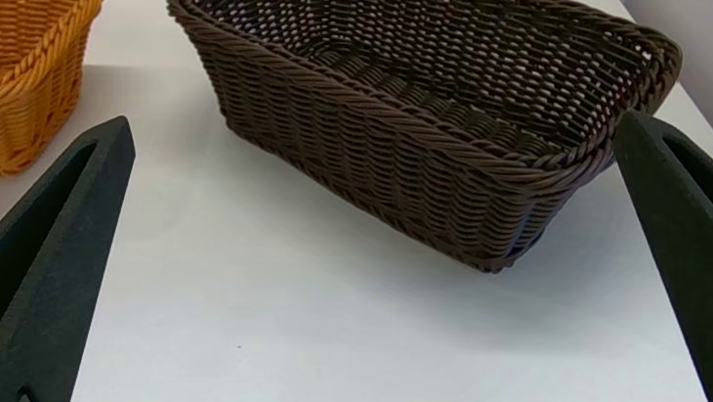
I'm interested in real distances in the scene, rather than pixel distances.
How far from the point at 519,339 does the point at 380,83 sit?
0.238 m

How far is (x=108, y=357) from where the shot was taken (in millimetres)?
303

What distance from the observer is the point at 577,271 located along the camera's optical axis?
360 mm

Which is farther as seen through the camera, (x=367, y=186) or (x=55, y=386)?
(x=367, y=186)

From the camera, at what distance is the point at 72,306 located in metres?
0.091

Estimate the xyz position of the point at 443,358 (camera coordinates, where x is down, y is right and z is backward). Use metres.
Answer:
(0.075, 0.041, -0.313)

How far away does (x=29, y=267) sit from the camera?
89 millimetres

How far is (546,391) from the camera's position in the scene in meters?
0.303

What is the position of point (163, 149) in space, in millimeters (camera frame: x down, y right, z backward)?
(-36, -134, -427)

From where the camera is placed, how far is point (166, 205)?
385 mm

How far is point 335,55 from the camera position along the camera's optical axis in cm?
51.7

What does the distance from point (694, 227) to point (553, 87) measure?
0.357m

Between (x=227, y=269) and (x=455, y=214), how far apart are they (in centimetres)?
12.8

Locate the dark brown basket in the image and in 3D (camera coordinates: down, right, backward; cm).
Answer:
[431,58], at (-10.9, 5.6, -48.2)

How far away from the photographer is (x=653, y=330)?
0.332 metres

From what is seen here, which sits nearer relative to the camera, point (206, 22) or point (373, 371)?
point (373, 371)

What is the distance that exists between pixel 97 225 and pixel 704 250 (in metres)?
0.093
